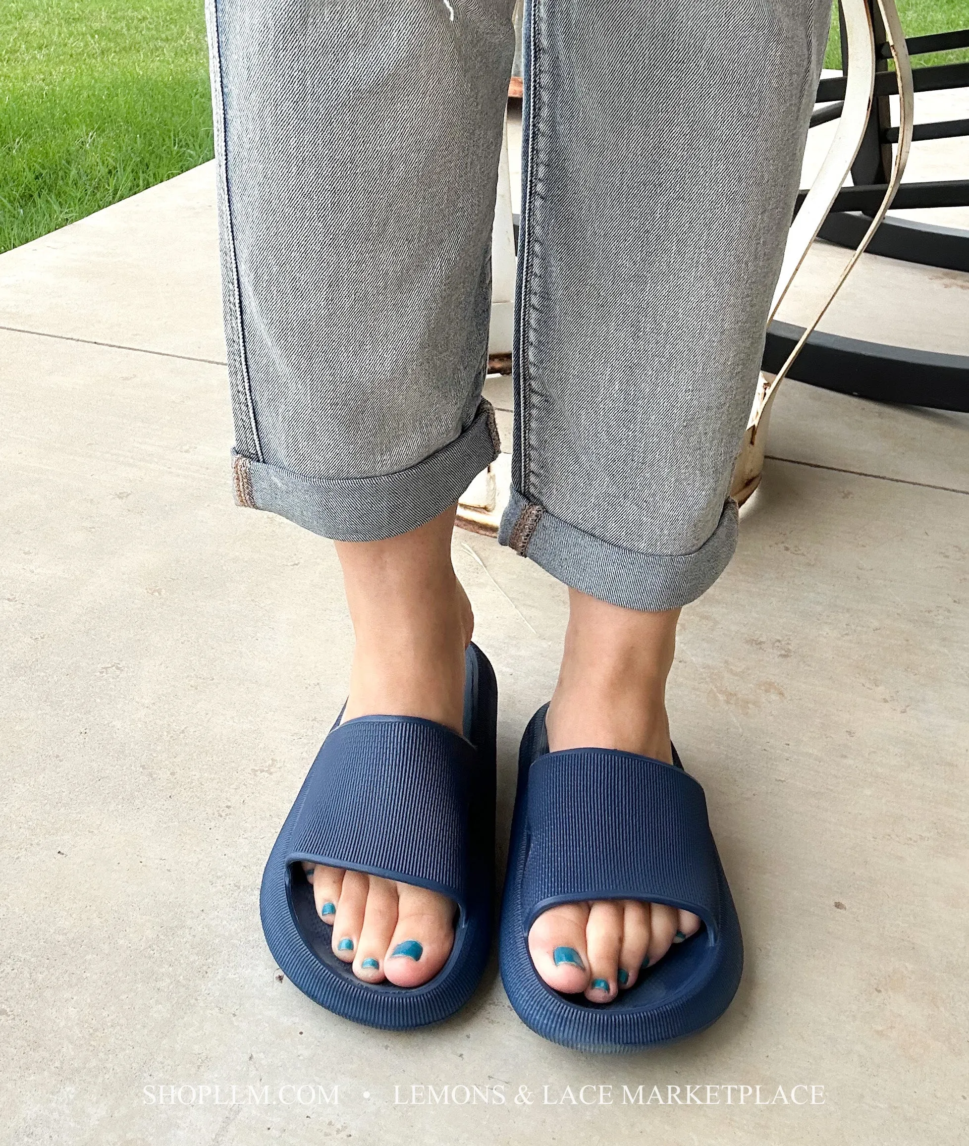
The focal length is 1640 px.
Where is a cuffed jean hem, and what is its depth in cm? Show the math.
Location: (372, 493)
Endpoints: (240, 504), (496, 456)
Apparent size = √((496 − 240)² + (504 − 456)²) = 260 px
Real size ≈ 12.9 cm
Depth = focal length × real size / apparent size = 1640 × 12.9 / 260 = 81.4 cm
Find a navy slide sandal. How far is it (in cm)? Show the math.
Location: (393, 837)
Endpoints: (338, 1012), (472, 644)
Apparent size = √((472 − 338)² + (1012 − 644)²) = 392 px
Real size ≈ 20.0 cm
Depth = focal length × real size / apparent size = 1640 × 20.0 / 392 = 83.7 cm
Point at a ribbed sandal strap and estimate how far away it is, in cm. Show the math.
Location: (390, 803)
Endpoints: (307, 783), (467, 819)
Apparent size = √((467 − 307)² + (819 − 783)²) = 164 px
Real size ≈ 8.5 cm
Depth = focal length × real size / apparent size = 1640 × 8.5 / 164 = 85.0 cm
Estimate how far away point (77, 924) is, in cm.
87.0
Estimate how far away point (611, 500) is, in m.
0.836
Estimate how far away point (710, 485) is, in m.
0.822
